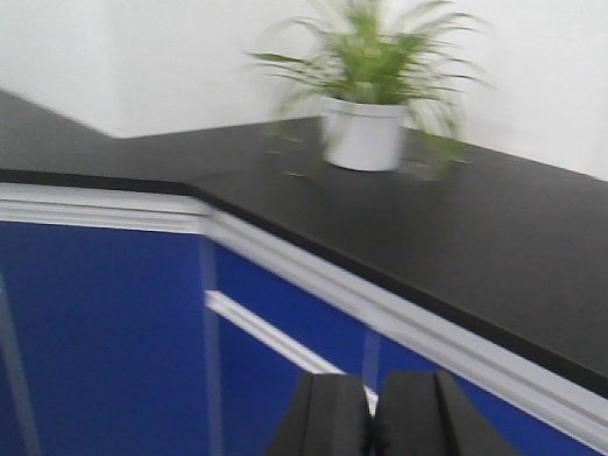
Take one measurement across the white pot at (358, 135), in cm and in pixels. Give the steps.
Real span: about 15.5 cm
Edge pixels: (323, 132), (401, 139)
Apparent span = sqrt((401 - 323)^2 + (139 - 132)^2) = 78 px
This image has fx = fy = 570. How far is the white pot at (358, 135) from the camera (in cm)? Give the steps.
Distance from the camera = focal length * real span / apparent span = 570 * 15.5 / 78 = 113.3 cm
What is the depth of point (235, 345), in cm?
101.5
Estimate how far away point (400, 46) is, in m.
1.077
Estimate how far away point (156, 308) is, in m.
1.031
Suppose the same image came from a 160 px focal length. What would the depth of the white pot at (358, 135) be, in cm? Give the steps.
Distance from the camera = focal length * real span / apparent span = 160 * 15.5 / 78 = 31.8 cm
